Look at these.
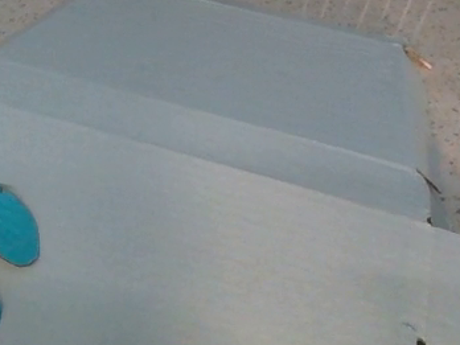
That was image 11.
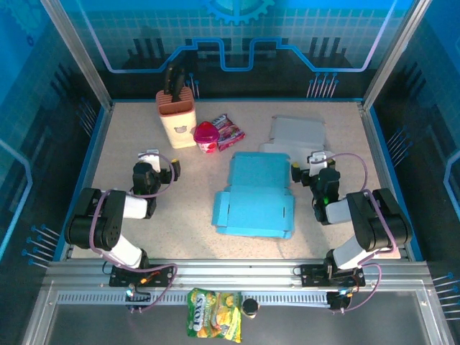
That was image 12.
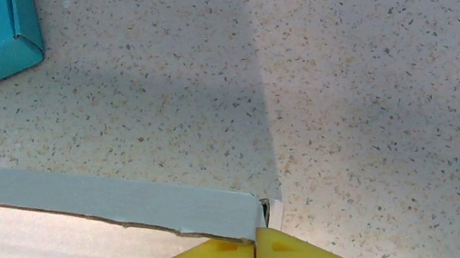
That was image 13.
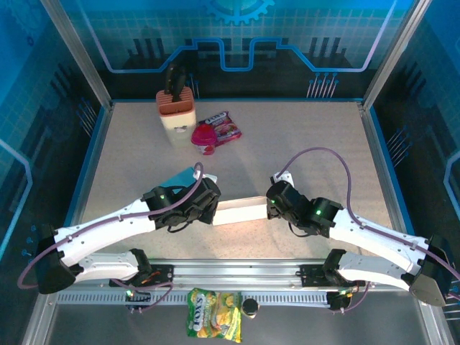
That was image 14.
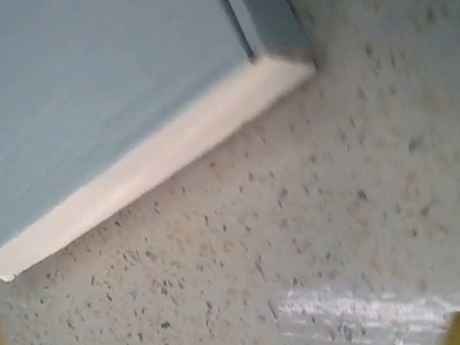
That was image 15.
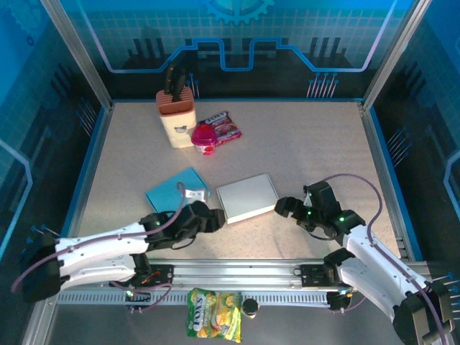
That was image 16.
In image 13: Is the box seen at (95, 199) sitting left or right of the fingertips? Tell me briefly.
Left, as far as I can tell.

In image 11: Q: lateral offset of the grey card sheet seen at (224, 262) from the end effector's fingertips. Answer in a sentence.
It comes to 0.2 cm right.

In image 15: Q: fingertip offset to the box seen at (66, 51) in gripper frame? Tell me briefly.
Roughly 4.9 cm left, 2.6 cm up and 9.7 cm forward.

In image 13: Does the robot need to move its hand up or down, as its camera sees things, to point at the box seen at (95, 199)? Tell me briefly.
Looks like up.

